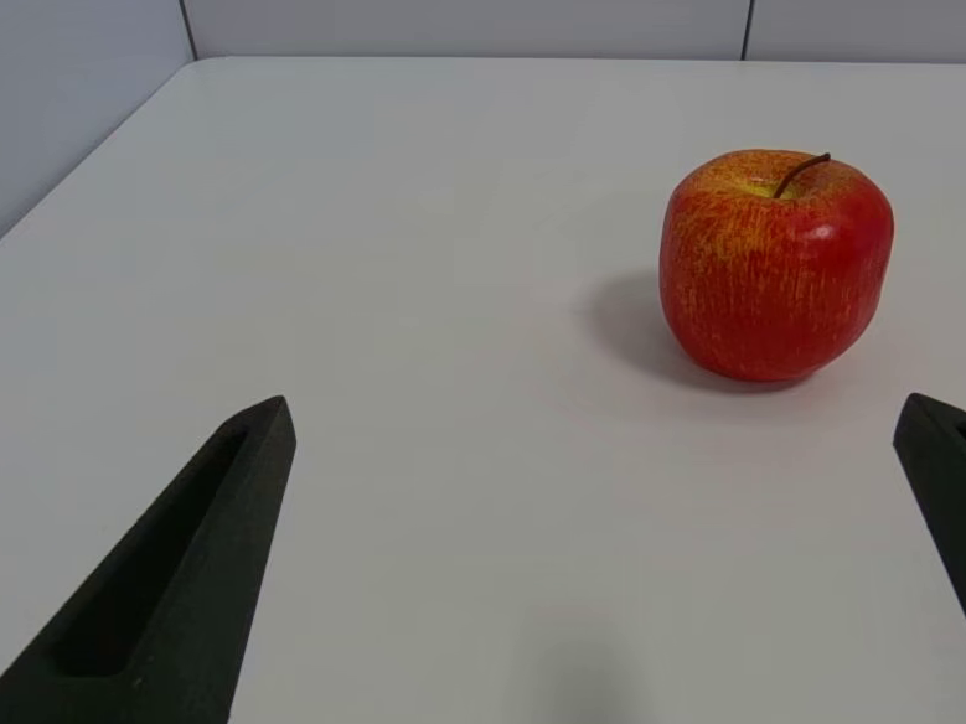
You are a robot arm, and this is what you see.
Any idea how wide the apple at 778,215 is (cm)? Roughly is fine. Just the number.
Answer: 7
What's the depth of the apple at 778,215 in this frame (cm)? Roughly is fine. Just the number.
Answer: 25
